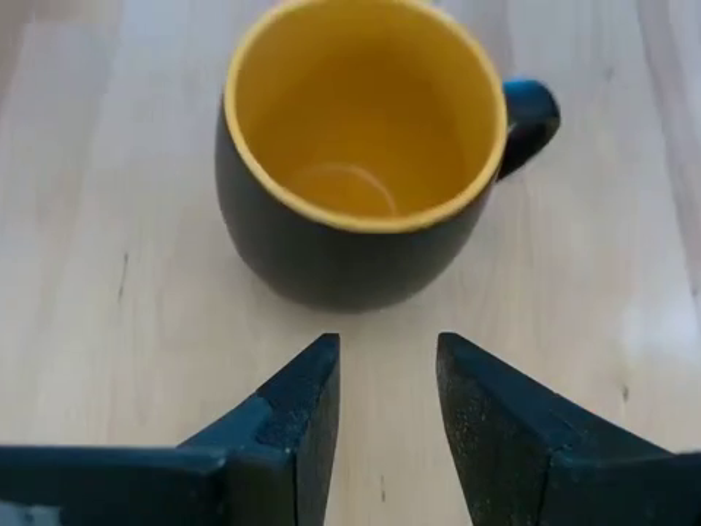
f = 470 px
- At what distance from the camera does the surface at (573, 333) appear? [cm]
- ~24.3cm
- Report the point-to-point distance between the surface at (433, 290) and the surface at (573, 333). [cm]
- ~7.7cm
- What's the depth to the surface at (691, 41)? [cm]
- ~32.5cm
